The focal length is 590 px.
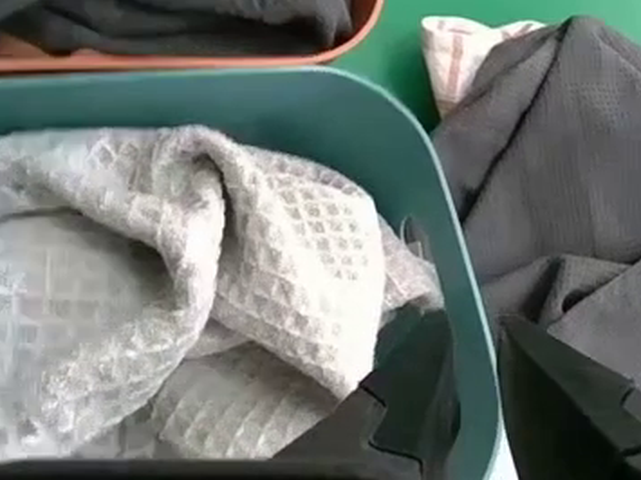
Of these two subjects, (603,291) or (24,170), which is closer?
(24,170)

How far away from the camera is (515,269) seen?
33.3 cm

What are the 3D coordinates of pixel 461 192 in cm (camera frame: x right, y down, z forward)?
(8.7, -2.9, 35.1)

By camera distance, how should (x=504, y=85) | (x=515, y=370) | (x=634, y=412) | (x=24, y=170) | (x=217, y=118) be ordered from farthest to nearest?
(x=504, y=85) → (x=217, y=118) → (x=24, y=170) → (x=515, y=370) → (x=634, y=412)

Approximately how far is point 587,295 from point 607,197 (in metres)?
0.063

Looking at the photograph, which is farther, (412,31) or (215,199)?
(412,31)

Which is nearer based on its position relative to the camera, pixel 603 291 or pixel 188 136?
pixel 188 136

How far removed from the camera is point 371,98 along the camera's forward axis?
0.239m

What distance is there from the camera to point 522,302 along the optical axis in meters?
0.319

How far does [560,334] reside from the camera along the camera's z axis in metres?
0.305

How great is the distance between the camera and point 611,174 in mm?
325

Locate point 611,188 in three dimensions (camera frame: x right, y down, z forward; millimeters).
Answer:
(174, -31, 326)

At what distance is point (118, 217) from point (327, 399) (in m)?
0.091

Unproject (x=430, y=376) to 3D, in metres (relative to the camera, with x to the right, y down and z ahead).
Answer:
(0.015, 0.018, 0.075)

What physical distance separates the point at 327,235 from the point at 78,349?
8.4 centimetres

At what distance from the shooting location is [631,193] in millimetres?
324

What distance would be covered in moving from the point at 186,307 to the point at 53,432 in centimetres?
4.0

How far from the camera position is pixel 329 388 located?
186 mm

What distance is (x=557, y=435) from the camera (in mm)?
70

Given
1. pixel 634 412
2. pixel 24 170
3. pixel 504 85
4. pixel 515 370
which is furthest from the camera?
pixel 504 85

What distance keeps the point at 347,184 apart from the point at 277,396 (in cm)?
8.7

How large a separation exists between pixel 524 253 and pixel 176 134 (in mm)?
227

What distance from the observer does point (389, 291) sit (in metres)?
0.232
